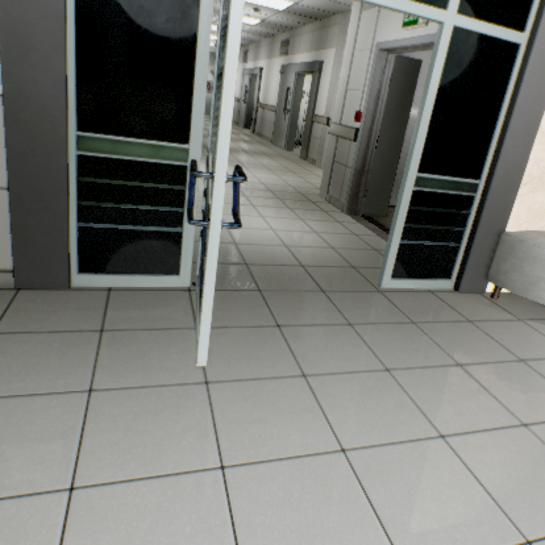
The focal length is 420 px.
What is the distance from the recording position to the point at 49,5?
213cm

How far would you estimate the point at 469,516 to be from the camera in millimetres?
1556

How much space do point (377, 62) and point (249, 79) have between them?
12.9 m

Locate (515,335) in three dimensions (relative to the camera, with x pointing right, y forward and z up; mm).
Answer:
(1769, 2973, -447)

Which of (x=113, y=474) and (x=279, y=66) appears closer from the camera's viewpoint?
(x=113, y=474)

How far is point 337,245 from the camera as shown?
4355 mm

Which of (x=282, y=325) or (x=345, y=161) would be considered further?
(x=345, y=161)

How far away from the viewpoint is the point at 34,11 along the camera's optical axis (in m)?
2.13

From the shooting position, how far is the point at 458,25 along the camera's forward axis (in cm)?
270

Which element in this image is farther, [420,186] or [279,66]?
[279,66]

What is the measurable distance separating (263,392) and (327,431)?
35 cm

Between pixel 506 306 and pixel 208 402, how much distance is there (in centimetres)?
273

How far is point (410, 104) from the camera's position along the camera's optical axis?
17.2 ft

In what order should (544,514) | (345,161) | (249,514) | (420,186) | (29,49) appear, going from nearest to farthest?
(249,514)
(544,514)
(29,49)
(420,186)
(345,161)

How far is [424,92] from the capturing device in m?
2.88

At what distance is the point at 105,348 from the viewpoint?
2.23 meters

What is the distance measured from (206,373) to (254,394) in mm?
275

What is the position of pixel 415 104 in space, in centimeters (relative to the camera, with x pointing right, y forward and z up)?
(219, 615, 257)

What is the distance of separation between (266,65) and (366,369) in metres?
14.4

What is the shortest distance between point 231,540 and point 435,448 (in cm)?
96

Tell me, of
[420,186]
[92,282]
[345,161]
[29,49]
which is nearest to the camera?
[29,49]

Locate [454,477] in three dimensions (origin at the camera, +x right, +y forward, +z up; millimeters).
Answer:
(746, 1716, -825)

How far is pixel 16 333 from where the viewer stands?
225 cm
